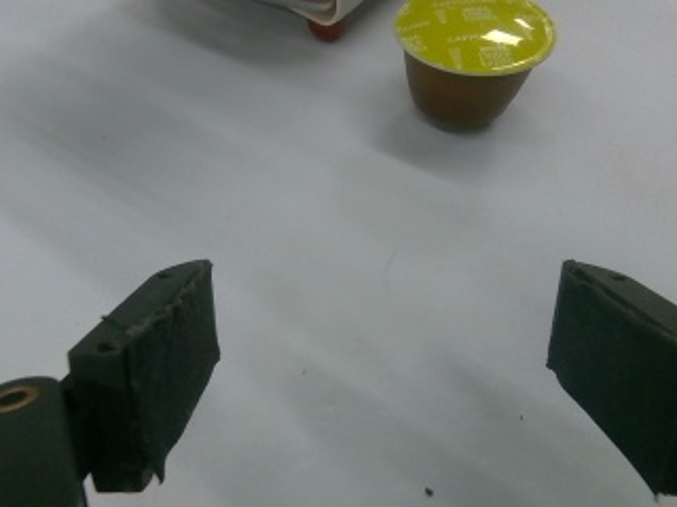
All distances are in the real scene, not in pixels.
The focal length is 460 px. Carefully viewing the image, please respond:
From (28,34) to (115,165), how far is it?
0.355 feet

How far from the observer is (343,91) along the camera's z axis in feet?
0.628

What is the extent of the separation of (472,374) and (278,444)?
55mm

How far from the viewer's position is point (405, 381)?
12.4 cm

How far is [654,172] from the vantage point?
165 millimetres

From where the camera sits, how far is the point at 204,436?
0.117 m

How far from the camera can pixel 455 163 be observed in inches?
6.62

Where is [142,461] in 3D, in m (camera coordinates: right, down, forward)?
(-0.028, 0.030, 0.065)

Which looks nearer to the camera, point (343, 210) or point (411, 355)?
point (411, 355)

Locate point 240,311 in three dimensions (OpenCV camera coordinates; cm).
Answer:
(-2.9, 1.7, 13.6)

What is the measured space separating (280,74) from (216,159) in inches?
2.13

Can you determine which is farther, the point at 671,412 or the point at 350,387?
the point at 350,387

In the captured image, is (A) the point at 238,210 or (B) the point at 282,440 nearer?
(B) the point at 282,440

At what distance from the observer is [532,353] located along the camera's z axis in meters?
0.128

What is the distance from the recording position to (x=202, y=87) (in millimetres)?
194

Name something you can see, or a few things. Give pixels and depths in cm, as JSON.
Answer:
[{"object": "yellow-green foil lid", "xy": [472, 58], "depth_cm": 14.3}]

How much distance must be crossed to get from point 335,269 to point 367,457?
0.055m

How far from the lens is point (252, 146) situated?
17.4 centimetres
